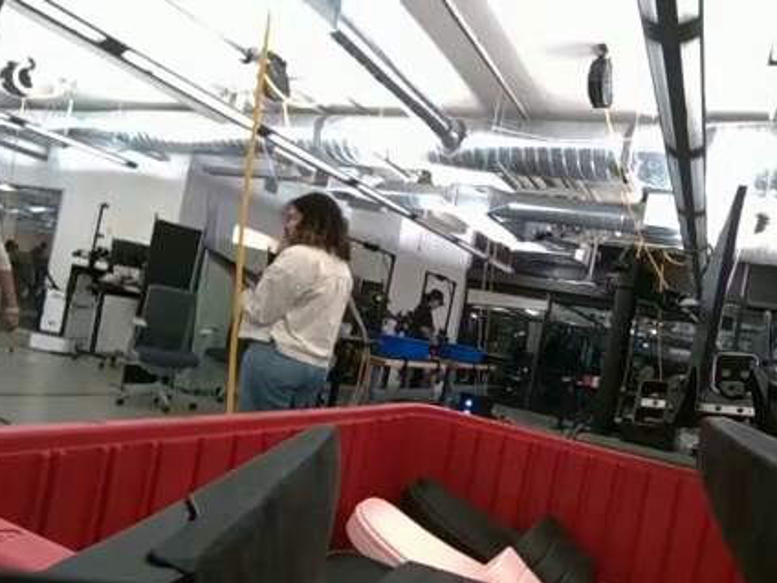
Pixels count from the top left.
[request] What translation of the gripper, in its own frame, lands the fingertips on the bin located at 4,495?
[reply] 23.0 centimetres to the left / 11.2 centimetres down / 14.0 centimetres forward.
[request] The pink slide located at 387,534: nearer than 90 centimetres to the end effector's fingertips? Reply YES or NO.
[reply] YES.
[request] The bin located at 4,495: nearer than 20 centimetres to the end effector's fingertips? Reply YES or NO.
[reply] NO.
